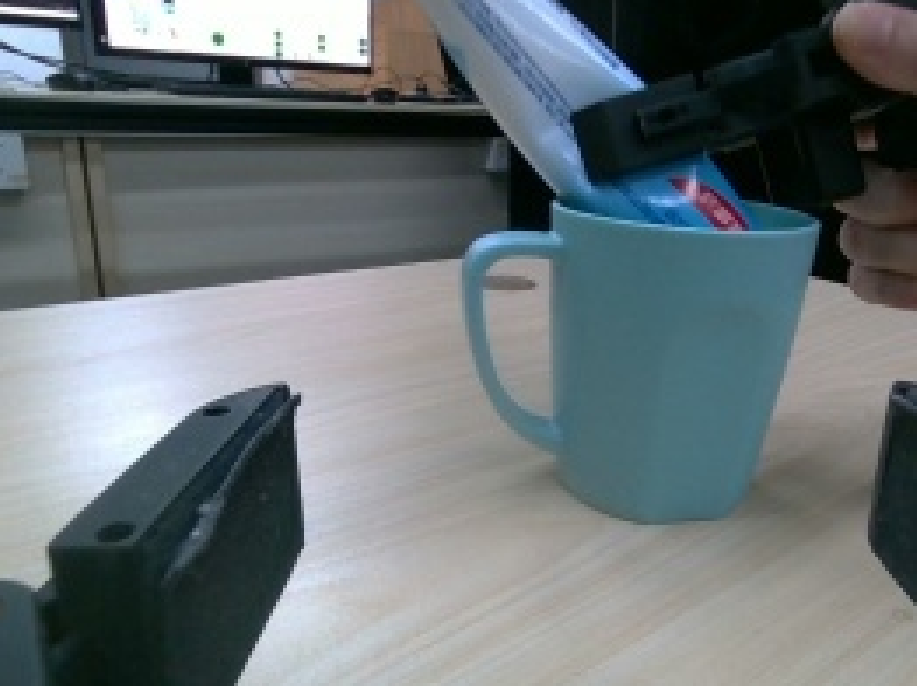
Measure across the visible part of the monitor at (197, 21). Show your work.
Actual span: about 57.5 cm
Endpoints: (92, 21), (369, 21)
Apparent span = 369 - 92 = 277 px
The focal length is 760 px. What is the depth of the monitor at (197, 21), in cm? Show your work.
Distance = focal length * actual span / apparent span = 760 * 57.5 / 277 = 157.8 cm
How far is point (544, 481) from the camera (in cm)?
28.1
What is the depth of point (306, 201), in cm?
157.3
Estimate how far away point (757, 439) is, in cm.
26.0
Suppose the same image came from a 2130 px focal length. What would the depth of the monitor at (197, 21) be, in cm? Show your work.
Distance = focal length * actual span / apparent span = 2130 * 57.5 / 277 = 442.1 cm
